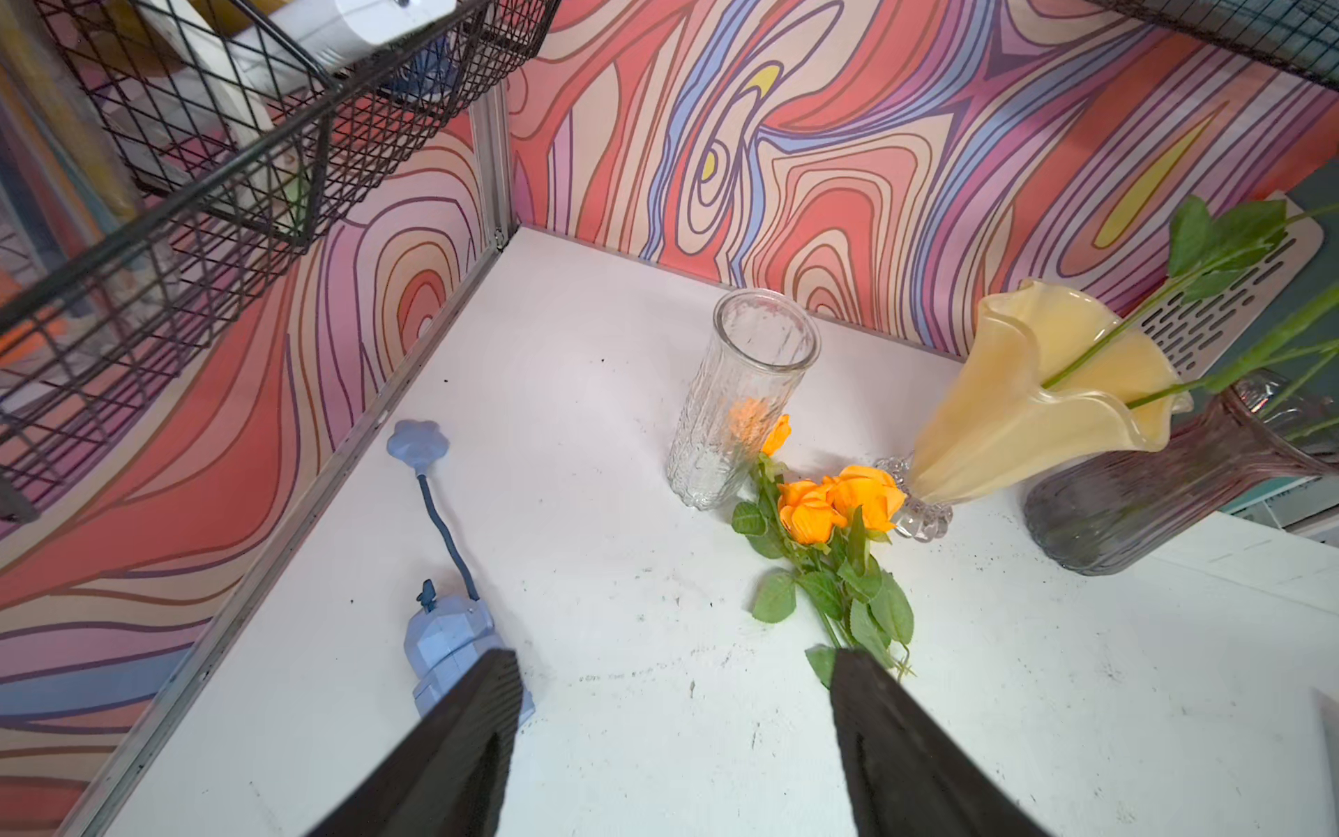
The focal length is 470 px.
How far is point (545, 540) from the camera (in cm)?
40.8
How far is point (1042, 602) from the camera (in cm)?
46.6
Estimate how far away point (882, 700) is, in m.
0.076
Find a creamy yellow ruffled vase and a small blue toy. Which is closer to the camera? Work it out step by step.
Creamy yellow ruffled vase: at (1006, 428), depth ≈ 34.5 cm
Small blue toy: at (448, 637), depth ≈ 30.5 cm
Compare the depths: 30.5 < 34.5
Closer to the camera: small blue toy
